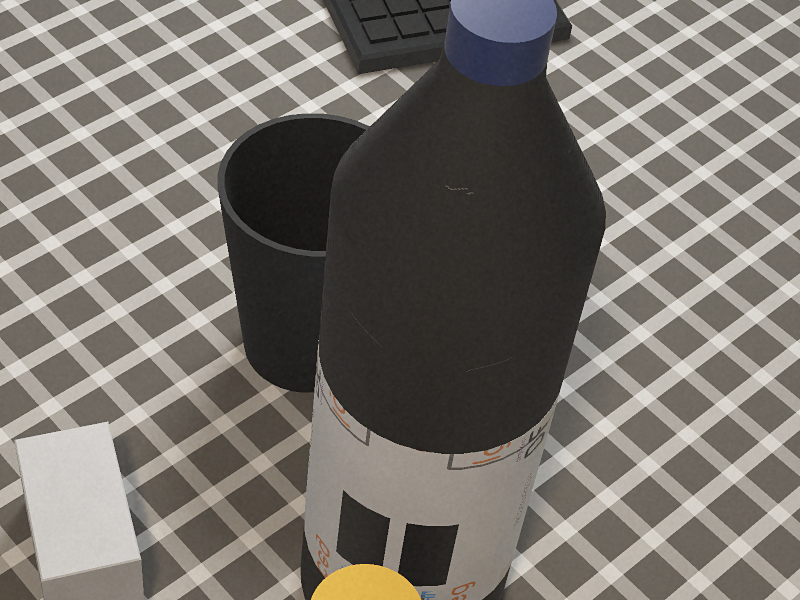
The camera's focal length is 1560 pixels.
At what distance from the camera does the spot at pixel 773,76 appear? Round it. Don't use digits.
ninety-one centimetres
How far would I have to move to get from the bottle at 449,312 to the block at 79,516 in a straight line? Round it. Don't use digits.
twenty-two centimetres
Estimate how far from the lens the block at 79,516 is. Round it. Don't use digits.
sixty-two centimetres
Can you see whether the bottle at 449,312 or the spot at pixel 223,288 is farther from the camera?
the spot at pixel 223,288
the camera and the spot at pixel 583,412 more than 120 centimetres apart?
no
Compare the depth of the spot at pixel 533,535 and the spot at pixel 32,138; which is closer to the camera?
the spot at pixel 533,535
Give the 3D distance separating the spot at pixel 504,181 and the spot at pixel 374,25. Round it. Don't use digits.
forty-four centimetres
